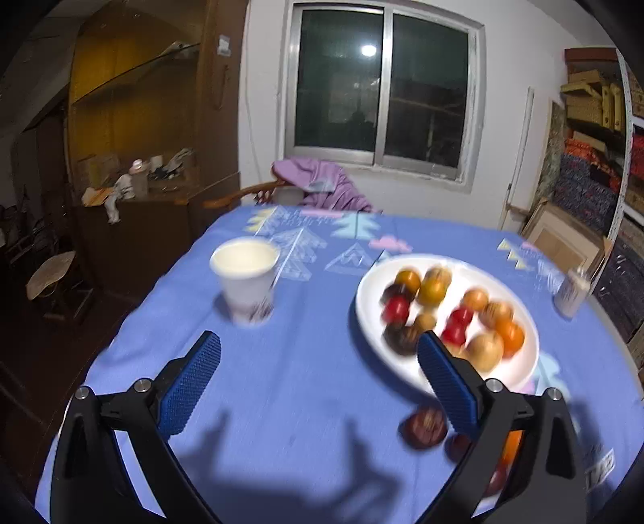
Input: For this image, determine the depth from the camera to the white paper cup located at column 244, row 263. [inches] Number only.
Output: 11
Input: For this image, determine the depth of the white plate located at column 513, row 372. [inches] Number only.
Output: 8
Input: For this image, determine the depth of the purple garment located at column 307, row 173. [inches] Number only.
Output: 42
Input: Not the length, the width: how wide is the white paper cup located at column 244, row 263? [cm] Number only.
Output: 6
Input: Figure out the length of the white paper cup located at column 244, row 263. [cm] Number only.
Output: 10
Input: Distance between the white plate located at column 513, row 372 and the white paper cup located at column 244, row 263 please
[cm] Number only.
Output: 35
